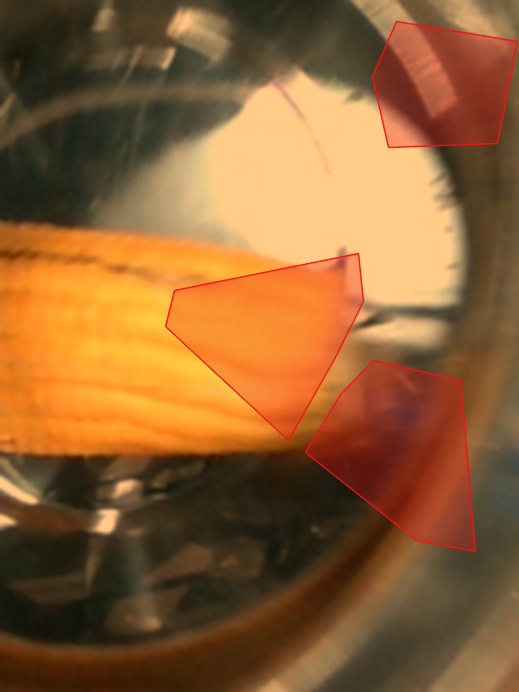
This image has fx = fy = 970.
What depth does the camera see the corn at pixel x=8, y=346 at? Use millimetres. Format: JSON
{"estimate_mm": 178}
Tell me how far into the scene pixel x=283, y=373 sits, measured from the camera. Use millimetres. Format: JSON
{"estimate_mm": 178}
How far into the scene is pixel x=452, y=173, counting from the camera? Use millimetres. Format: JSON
{"estimate_mm": 232}
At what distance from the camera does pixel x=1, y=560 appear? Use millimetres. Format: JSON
{"estimate_mm": 263}
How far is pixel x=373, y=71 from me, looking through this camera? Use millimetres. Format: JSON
{"estimate_mm": 239}
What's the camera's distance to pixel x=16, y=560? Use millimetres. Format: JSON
{"estimate_mm": 262}
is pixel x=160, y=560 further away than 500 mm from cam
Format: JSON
{"estimate": false}
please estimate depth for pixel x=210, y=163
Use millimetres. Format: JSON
{"estimate_mm": 254}
